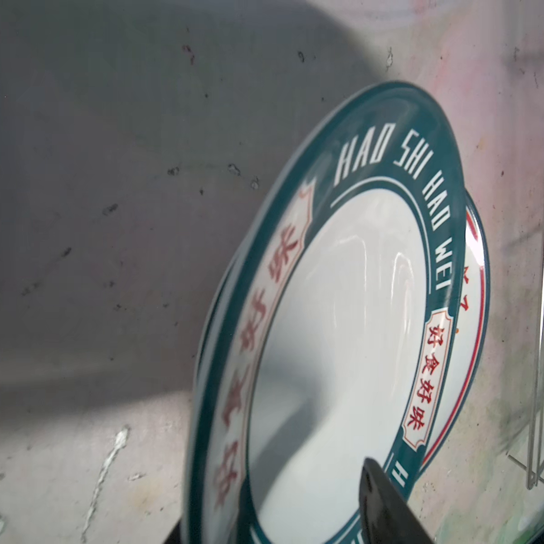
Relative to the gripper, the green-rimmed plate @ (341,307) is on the right.
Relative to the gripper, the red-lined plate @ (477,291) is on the right.
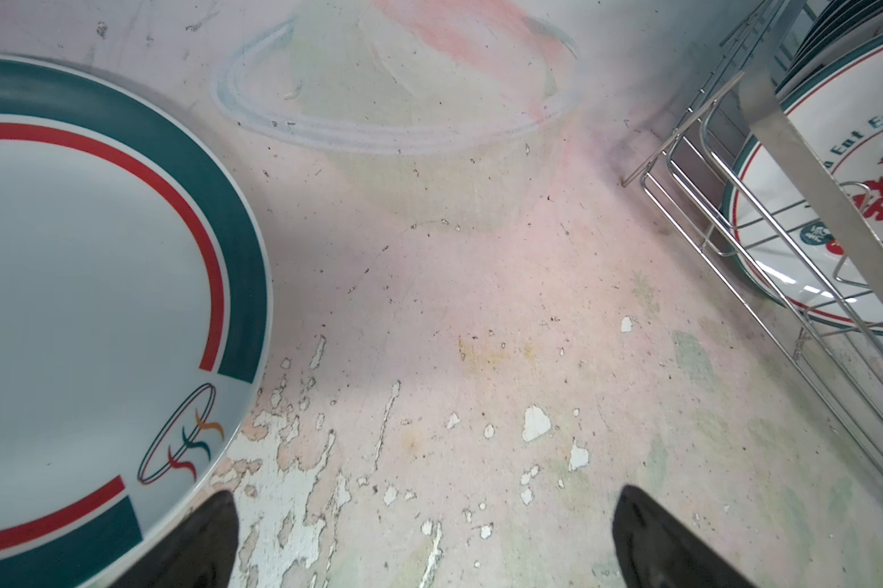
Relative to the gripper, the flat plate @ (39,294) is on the left.
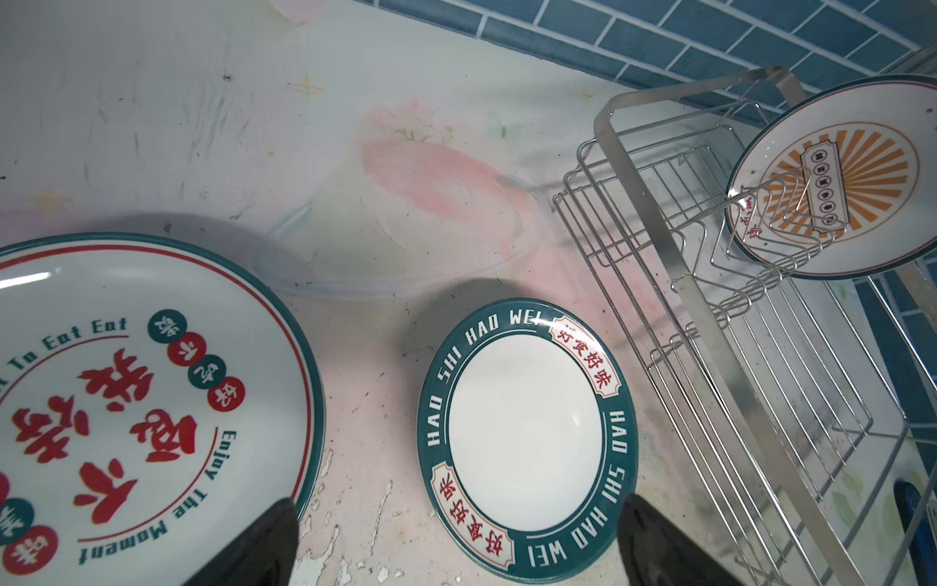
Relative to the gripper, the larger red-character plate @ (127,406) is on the left.
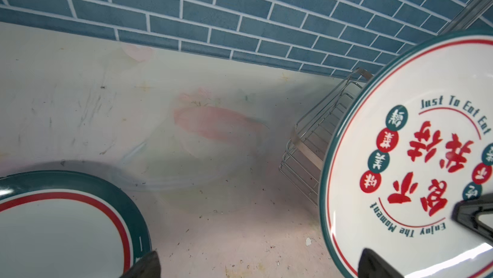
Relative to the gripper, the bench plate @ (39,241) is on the left.
